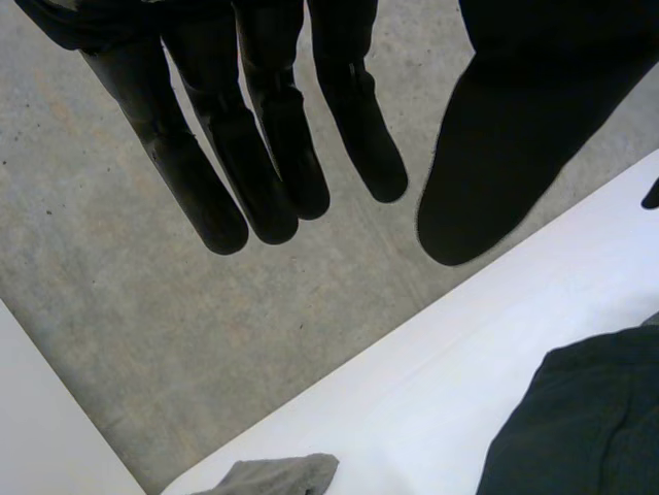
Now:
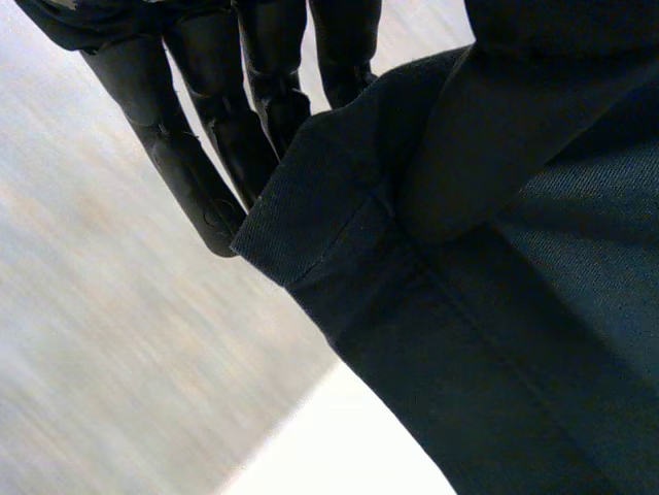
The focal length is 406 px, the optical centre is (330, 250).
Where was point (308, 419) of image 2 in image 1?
[323, 385]
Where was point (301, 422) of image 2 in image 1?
[317, 386]
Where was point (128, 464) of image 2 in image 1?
[180, 386]
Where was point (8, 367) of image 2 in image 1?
[111, 294]
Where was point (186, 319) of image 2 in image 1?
[242, 285]
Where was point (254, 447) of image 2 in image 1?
[277, 397]
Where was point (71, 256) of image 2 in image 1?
[166, 220]
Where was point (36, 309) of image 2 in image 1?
[135, 256]
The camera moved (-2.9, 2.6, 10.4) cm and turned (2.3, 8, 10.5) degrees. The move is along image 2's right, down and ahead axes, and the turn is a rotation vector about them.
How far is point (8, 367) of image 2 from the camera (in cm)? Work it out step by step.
Match in image 1: (111, 294)
Lens distortion: small
With the camera's turn undone = (111, 294) rotated by (-2.3, -8, -10.5) degrees = (45, 364)
Parallax in x = 45 - 8 = 37 px
Pixels from centre = 45 - 330 = -285 px
Depth = (focal length * move right - pixels from centre * move ahead) / parallax = (406 * (-2.9) - (-285) * 10.4) / 37 = (-1177.4 - (-2964)) / 37 = 1786.6 / 37 = 48.3 cm
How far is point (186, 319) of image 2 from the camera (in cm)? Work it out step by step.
Match in image 1: (242, 285)
Lens distortion: small
With the camera's turn undone = (242, 285) rotated by (-2.3, -8, -10.5) degrees = (190, 325)
Parallax in y = 325 - 319 = 6 px, too small to triangulate
Estimated depth: about 54.5 cm
